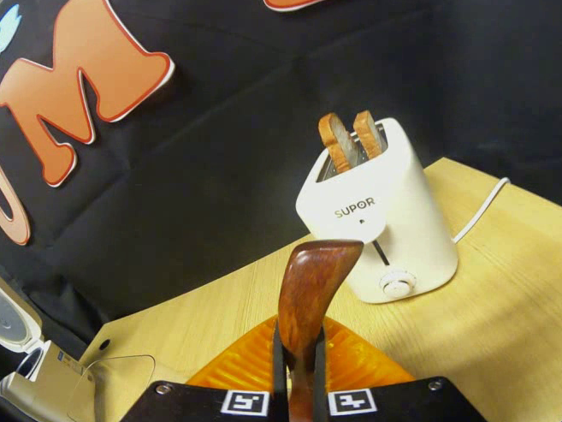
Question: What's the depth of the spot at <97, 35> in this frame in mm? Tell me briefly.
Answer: Looks like 269 mm.

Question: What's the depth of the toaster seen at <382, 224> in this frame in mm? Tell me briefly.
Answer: Looks like 208 mm.

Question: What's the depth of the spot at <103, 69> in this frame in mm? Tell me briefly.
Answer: Looks like 303 mm.

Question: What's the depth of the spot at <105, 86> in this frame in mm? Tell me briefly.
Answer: Looks like 319 mm.

